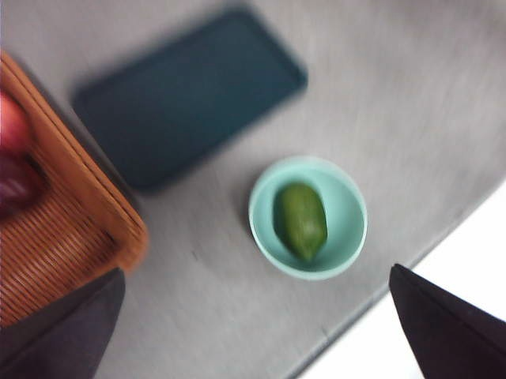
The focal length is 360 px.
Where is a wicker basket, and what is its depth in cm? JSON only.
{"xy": [83, 230], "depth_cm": 38.4}
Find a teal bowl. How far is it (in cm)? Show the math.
Position in the image: (343, 201)
Edge pixels: (249, 218), (367, 218)
Size in the image = 367 - 249 = 118 px
Physical size ≈ 12.3 cm
Distance = focal length * physical size / size in the image = 360 * 12.3 / 118 = 37.5 cm
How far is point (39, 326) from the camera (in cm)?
8.4
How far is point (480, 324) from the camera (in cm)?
8.3
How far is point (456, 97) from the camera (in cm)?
50.2
